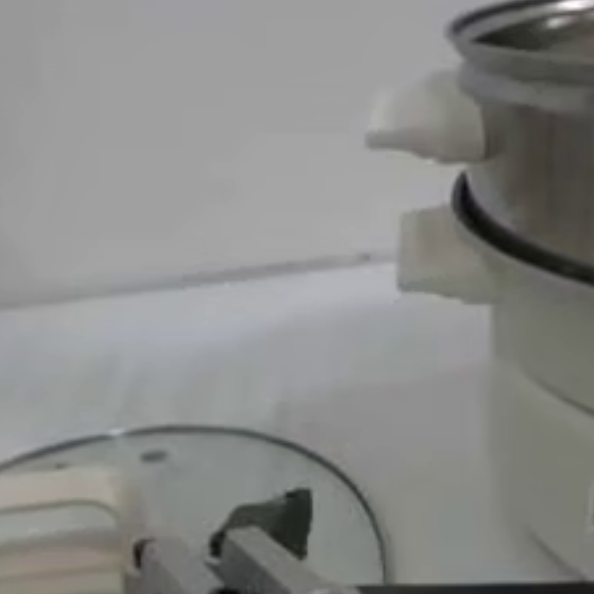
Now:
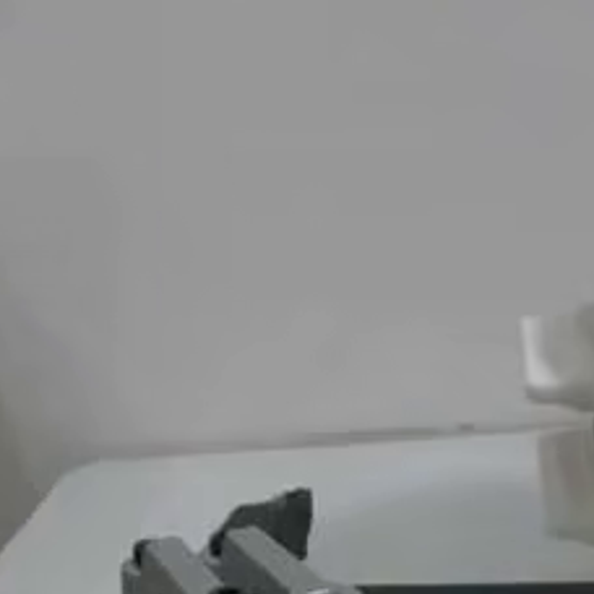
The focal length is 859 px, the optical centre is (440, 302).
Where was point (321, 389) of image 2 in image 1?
[211, 226]
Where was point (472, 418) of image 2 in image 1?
[366, 249]
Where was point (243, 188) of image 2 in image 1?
[111, 15]
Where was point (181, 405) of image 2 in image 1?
[67, 249]
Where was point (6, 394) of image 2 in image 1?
out of view
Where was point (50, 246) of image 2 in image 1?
out of view
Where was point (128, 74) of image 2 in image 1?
out of view
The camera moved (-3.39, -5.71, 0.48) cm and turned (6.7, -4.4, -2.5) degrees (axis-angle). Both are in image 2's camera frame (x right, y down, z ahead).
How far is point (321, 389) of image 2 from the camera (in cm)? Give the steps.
Match in image 1: (211, 226)
Lens distortion: small
Corrected for the turn = (211, 226) rotated by (-6.7, 4.4, 2.5) degrees = (282, 319)
Parallax in y = 319 − 389 = -70 px
Pixels from centre = 319 − 302 = 17 px
Depth = (focal length × move down − pixels from centre × move ahead) ÷ parallax = (859 × (-5.71) − 17 × 0.48) ÷ (-70) = (-4904.89 − 8.16) ÷ (-70) = -4913.05 ÷ (-70) = 70.2 cm
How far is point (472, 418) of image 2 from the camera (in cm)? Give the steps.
Match in image 1: (366, 249)
Lens distortion: small
Corrected for the turn = (366, 249) rotated by (-6.7, 4.4, 2.5) degrees = (432, 348)
Parallax in y = 348 − 418 = -70 px
Pixels from centre = 348 − 302 = 46 px
Depth = (focal length × move down − pixels from centre × move ahead) ÷ parallax = (859 × (-5.71) − 46 × 0.48) ÷ (-70) = (-4904.89 − 22.08) ÷ (-70) = -4926.97 ÷ (-70) = 70.4 cm
